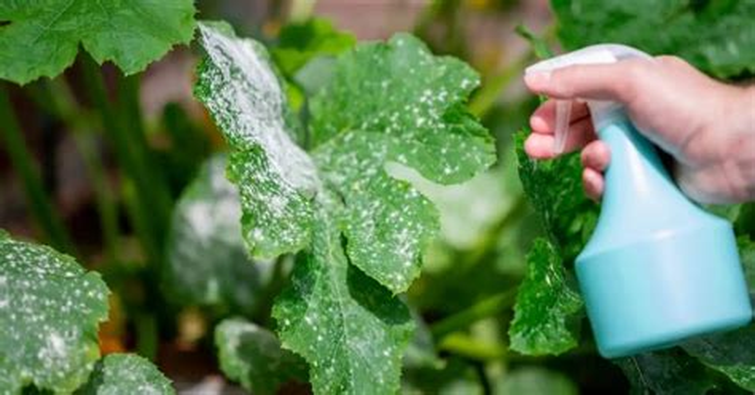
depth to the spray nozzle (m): 1.06
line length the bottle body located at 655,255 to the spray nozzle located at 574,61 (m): 0.14
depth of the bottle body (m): 1.01
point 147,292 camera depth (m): 1.47
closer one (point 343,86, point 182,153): point 343,86
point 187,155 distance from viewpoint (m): 1.50
